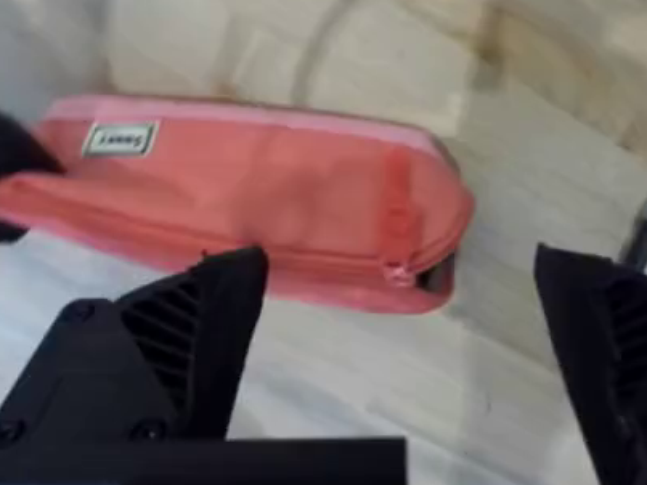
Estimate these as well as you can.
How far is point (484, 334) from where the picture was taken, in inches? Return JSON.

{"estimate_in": 14.0}

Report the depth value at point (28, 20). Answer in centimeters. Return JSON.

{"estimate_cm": 32.9}

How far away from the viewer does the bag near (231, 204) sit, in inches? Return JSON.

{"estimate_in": 10.4}

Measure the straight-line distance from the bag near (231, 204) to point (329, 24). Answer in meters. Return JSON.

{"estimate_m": 0.111}

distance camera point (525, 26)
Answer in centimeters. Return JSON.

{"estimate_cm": 28.3}

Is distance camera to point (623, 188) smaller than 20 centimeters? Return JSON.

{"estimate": false}

